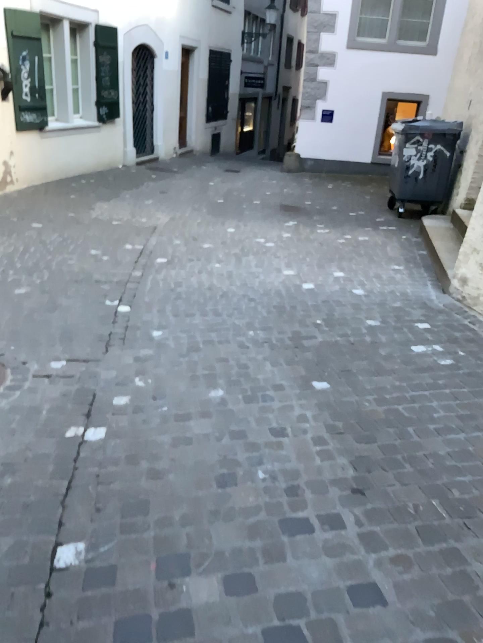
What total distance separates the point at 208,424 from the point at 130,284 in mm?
2451

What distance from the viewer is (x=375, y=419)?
101 inches

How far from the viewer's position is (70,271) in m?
4.98

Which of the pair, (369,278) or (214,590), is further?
(369,278)

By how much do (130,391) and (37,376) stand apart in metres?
0.56

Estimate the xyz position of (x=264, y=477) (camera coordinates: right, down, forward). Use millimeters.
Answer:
(94, 650, 2143)

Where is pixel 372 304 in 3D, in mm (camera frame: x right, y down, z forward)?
(1051, -84, 4285)

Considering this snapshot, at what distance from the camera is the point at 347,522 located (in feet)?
6.15

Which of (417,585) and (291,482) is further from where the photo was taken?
(291,482)

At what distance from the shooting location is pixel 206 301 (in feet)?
14.2

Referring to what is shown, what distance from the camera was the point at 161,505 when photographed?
198 centimetres

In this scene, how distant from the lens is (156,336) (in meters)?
3.63

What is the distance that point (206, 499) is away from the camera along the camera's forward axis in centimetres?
201

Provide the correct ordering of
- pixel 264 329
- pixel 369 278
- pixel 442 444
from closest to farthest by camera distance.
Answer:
1. pixel 442 444
2. pixel 264 329
3. pixel 369 278

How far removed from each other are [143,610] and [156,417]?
116 cm

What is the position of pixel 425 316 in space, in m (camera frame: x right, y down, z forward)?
(1.38, 0.02, 4.02)

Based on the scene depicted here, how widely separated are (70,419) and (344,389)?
1.41 m

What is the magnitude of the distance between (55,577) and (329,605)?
828 mm

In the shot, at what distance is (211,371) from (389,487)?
1.34 metres

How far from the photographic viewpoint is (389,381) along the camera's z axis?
2.96 meters

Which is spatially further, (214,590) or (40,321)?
(40,321)

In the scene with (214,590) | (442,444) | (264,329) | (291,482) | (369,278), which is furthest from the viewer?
(369,278)

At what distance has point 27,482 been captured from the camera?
209 centimetres
